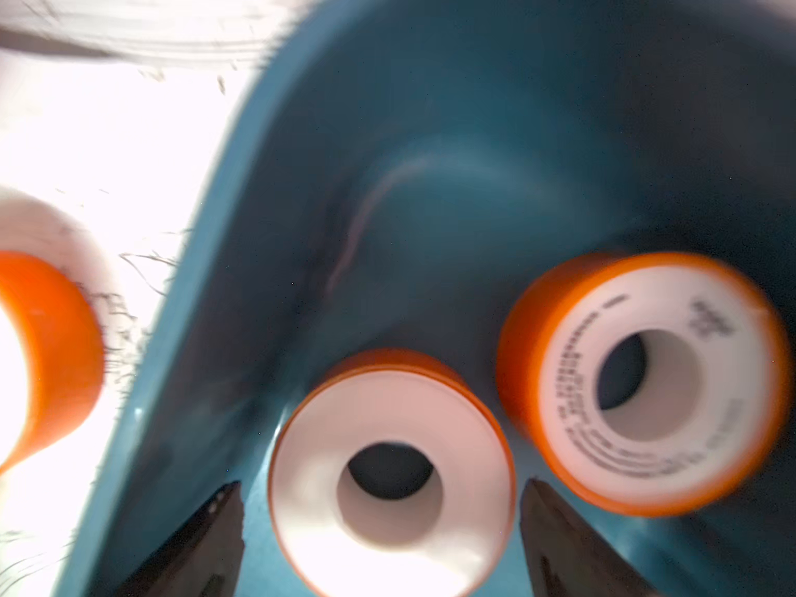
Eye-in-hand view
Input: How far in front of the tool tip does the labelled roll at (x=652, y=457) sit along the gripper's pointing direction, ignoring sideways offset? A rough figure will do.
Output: approximately 1 centimeter
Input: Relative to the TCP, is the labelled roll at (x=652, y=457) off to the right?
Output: yes
